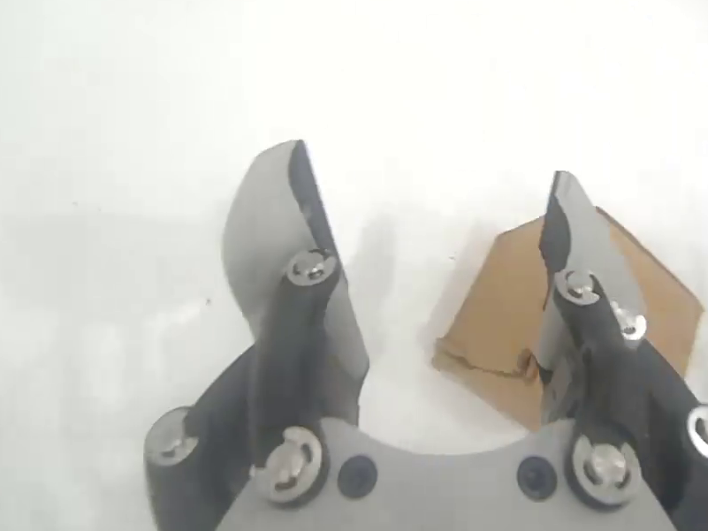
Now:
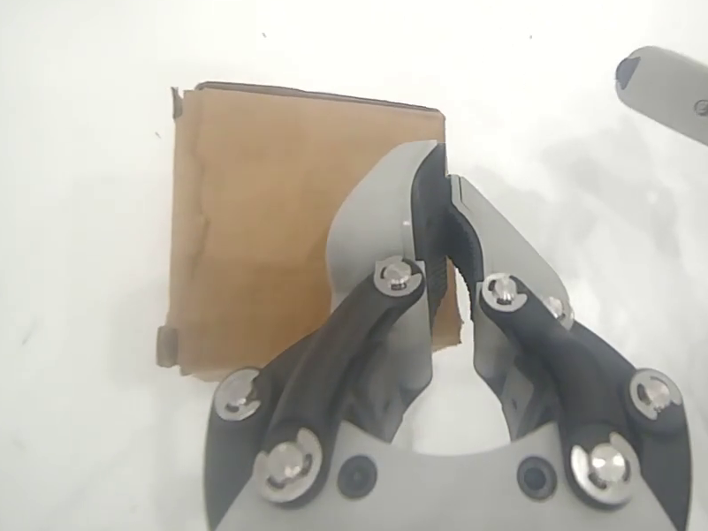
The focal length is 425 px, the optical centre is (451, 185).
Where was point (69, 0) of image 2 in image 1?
[382, 34]
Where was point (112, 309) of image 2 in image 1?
[395, 314]
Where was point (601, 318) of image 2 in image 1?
hidden
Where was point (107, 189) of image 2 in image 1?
[399, 212]
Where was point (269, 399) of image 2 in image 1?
on the gripper
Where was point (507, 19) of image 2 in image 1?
[661, 142]
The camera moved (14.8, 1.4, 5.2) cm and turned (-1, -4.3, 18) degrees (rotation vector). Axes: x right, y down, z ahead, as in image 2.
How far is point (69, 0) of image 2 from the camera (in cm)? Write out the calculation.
Same point in image 1: (382, 34)
Lens distortion: too large to triangulate
Estimated depth ≈ 20.6 cm
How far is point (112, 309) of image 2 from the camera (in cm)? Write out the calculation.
Same point in image 1: (395, 314)
Lens distortion: too large to triangulate
Estimated depth ≈ 16.7 cm
